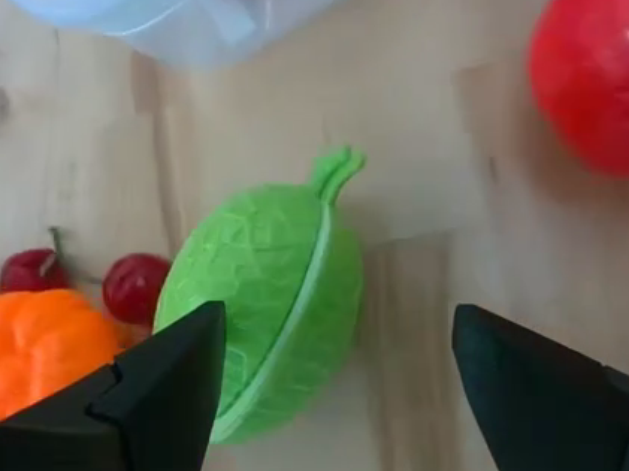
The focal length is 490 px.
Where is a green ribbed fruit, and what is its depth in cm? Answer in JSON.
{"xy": [271, 313], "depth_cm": 10.6}
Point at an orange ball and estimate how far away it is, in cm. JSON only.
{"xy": [26, 353], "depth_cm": 13.1}
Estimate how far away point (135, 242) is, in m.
0.168
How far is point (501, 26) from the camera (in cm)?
14.8
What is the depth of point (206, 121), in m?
0.169
